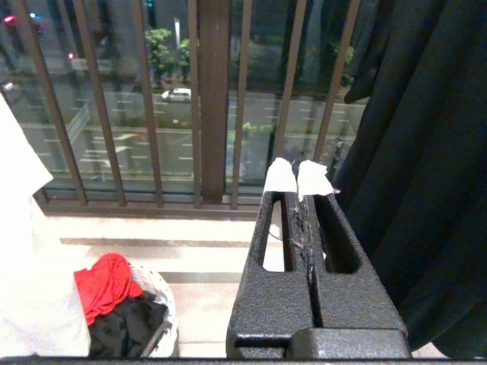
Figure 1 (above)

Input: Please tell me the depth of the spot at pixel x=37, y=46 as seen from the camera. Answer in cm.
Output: The depth is 88.4 centimetres.
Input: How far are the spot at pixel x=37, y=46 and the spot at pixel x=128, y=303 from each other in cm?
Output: Best guess: 70.3 centimetres.
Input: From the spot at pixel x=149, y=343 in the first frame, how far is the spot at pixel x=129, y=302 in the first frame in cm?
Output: I get 15.5 centimetres.
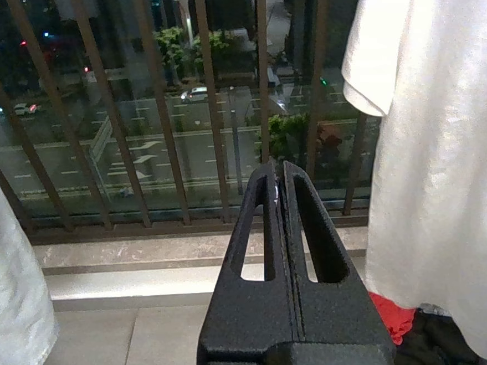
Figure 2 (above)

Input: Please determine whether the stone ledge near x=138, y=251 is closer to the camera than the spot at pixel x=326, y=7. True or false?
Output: False.
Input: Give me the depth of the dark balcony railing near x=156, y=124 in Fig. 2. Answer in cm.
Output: It's about 98.7 centimetres away.
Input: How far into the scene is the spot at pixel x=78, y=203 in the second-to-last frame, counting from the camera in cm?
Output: About 123.4 centimetres from the camera.
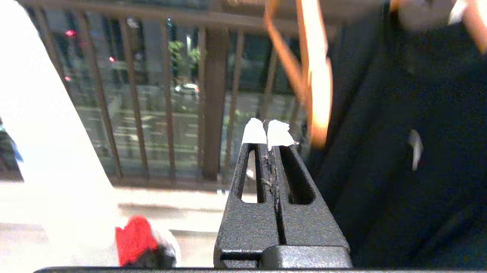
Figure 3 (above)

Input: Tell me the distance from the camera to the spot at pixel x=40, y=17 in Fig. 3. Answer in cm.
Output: It's roughly 81.3 centimetres from the lens.
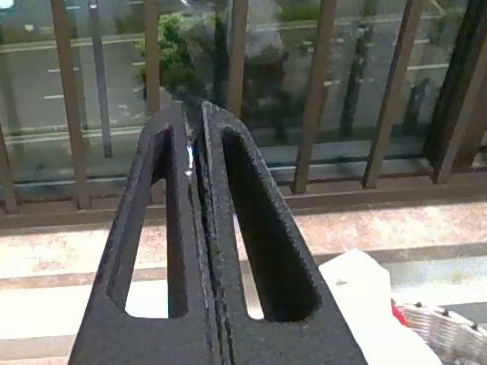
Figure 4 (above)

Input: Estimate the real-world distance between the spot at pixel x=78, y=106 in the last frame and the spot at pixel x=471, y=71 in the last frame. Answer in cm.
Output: Just about 62.6 centimetres.
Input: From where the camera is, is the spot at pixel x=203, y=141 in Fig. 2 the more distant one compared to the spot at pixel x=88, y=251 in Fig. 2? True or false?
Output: False.
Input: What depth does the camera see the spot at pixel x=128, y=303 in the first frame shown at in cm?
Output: It's 86.2 centimetres away.
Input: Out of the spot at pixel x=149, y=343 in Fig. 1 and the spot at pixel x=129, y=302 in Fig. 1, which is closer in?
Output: The spot at pixel x=149, y=343 in Fig. 1 is closest.
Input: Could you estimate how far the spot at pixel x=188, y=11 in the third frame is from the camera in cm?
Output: Around 80.6 centimetres.
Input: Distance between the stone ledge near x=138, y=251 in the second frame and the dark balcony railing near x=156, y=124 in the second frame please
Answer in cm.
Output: Just about 43.6 centimetres.
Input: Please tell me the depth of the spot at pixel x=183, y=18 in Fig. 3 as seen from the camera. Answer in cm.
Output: 81.5 centimetres or so.
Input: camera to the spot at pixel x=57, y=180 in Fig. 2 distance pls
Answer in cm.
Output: Maybe 110.6 centimetres.
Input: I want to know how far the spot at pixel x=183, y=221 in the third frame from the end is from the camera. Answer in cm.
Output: It's about 117.7 centimetres away.
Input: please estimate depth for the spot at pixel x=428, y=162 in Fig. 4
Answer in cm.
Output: The spot at pixel x=428, y=162 in Fig. 4 sits about 123.4 centimetres away.
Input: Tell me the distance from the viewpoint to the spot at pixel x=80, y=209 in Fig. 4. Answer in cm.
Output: 115.8 centimetres from the camera.
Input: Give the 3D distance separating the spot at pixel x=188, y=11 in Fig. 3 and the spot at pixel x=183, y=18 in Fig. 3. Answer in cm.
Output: I'd say 2.8 centimetres.
